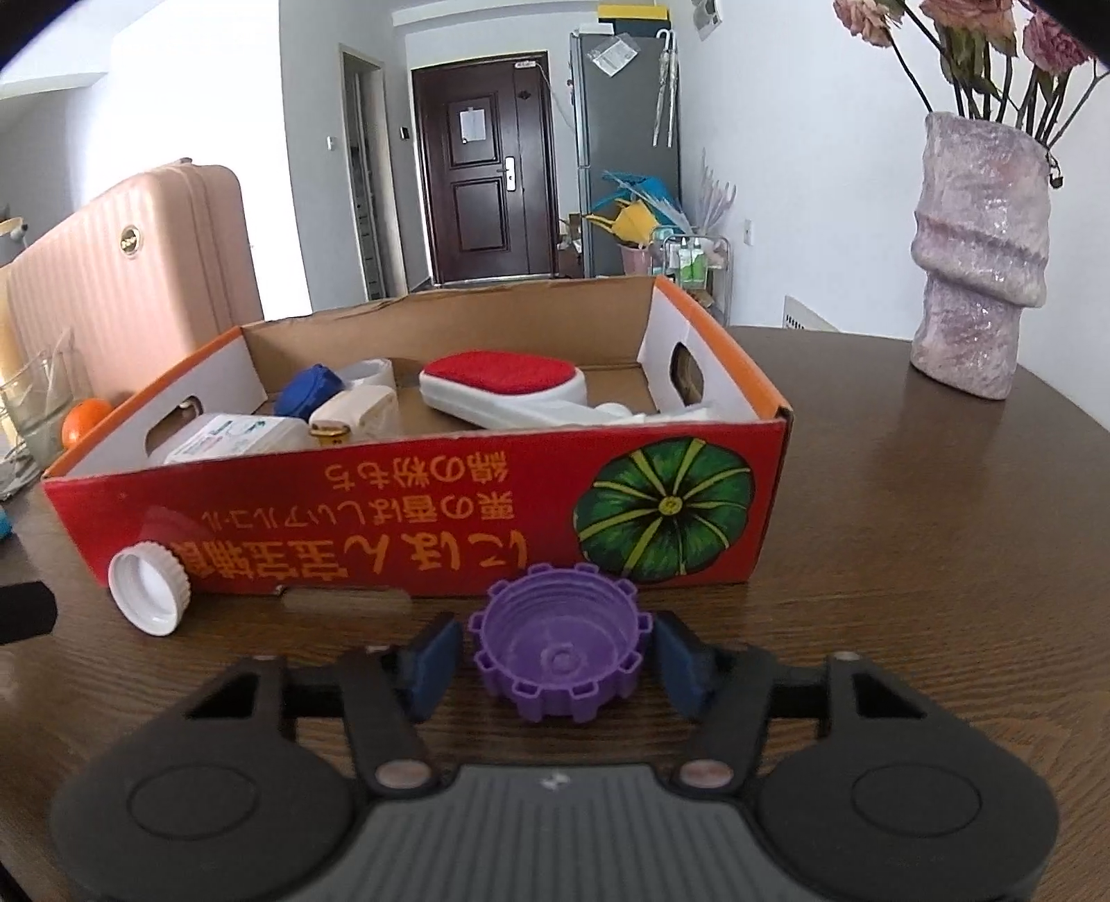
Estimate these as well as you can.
The width across the purple toothed cap @ x=560, y=640 works out to 4.6 centimeters.
Looking through the camera, the box @ x=449, y=508 is about 16.5 centimeters away.
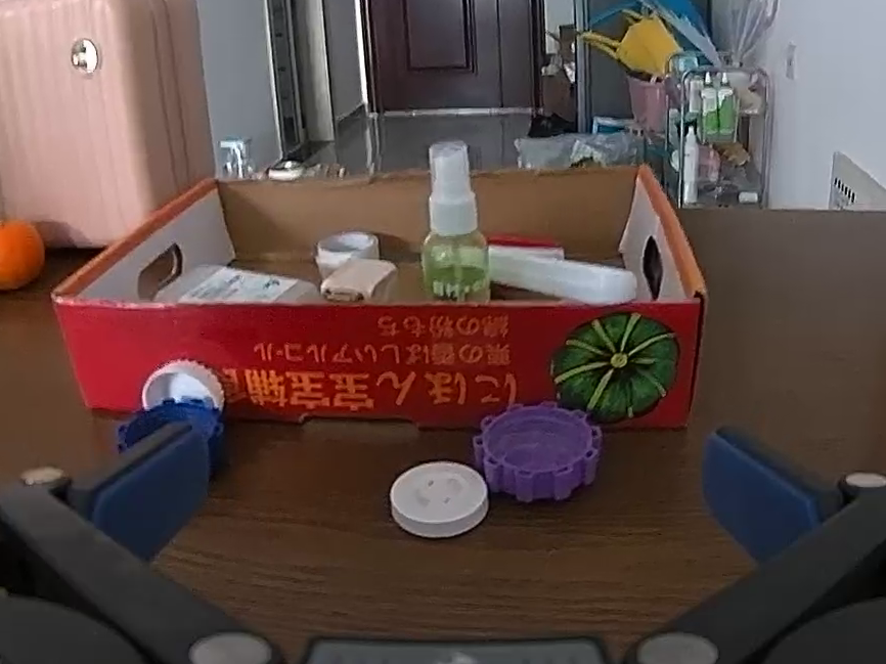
The width across the purple ridged cap @ x=536, y=452 works out to 5.5 centimeters.
Looking through the camera, the purple ridged cap @ x=536, y=452 is about 31.6 centimeters away.
